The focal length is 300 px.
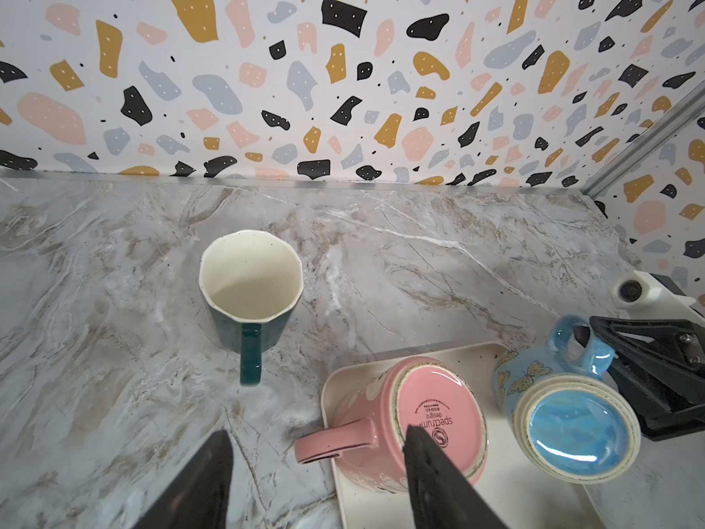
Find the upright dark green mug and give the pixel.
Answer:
(251, 293)

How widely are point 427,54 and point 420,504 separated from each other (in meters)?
0.46

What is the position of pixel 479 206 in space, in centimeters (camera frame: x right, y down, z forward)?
(22.8, -9.7, 57.8)

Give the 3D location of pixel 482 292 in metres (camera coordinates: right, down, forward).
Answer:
(0.190, 0.040, 0.465)

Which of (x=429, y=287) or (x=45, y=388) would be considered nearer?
(x=45, y=388)

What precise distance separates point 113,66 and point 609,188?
0.94 m

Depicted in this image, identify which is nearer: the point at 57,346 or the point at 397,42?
the point at 57,346

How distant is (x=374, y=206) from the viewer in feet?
1.61

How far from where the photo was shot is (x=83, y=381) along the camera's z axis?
245mm

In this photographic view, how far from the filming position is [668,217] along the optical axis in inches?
26.13

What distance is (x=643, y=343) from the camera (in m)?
0.27

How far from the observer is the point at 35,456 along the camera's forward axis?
20.9 centimetres

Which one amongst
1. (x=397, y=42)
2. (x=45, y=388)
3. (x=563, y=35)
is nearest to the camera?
(x=45, y=388)

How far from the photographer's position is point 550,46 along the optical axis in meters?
0.46

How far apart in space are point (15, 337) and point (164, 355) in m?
0.13

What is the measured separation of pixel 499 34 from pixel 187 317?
507mm

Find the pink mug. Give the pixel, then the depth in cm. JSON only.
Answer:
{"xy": [420, 417], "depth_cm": 21.1}

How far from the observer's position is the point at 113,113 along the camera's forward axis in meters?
0.33

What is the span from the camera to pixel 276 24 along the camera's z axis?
327 millimetres
